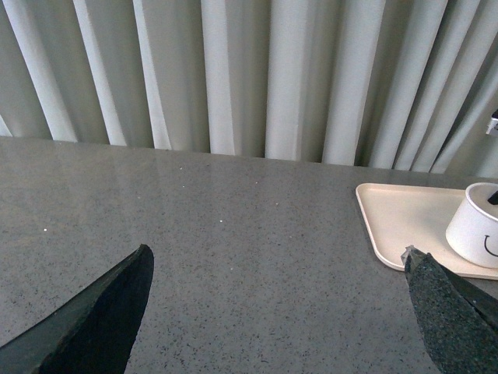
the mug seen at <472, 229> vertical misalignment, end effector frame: Down by 17.6 centimeters
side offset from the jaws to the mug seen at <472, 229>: Right by 28.7 centimeters
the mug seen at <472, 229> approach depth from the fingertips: 24.8 centimeters
